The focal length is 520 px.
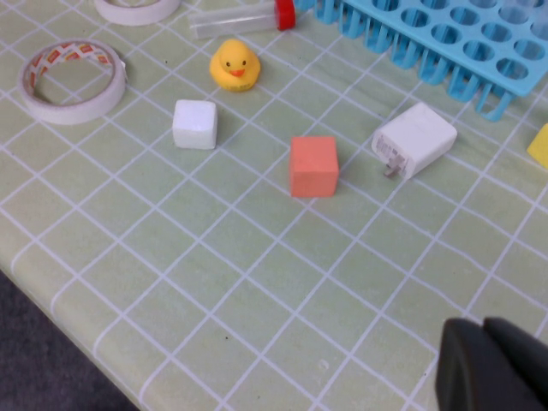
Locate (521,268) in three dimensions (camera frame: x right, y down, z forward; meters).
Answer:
(0.204, 0.046, 0.420)

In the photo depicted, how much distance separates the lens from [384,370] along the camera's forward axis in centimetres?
37.5

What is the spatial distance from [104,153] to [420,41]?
0.309 meters

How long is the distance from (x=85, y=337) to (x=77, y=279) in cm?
4.7

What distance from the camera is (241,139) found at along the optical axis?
48.1 centimetres

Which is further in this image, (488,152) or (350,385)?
(488,152)

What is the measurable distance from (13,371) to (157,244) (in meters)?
0.889

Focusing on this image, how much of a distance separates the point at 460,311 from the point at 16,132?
412 mm

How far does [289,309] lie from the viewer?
1.304ft

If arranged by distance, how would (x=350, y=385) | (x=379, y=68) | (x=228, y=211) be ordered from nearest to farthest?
(x=350, y=385) → (x=228, y=211) → (x=379, y=68)

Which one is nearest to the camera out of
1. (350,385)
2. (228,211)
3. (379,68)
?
(350,385)

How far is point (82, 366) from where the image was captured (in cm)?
112.6

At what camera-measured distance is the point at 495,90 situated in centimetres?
51.0

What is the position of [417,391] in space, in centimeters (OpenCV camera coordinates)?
(10.5, 12.7, 36.8)

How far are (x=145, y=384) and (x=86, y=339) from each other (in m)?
0.059

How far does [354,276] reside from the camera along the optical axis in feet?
1.355

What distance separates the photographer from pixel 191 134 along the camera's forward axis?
1.486ft

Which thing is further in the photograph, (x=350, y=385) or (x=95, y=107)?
(x=95, y=107)

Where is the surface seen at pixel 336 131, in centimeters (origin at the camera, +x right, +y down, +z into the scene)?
(6.5, -7.6, 48.9)

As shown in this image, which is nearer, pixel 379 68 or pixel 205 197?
pixel 205 197

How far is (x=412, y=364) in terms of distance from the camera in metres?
0.378

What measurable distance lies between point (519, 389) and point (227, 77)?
1.465ft

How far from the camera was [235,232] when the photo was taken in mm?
431
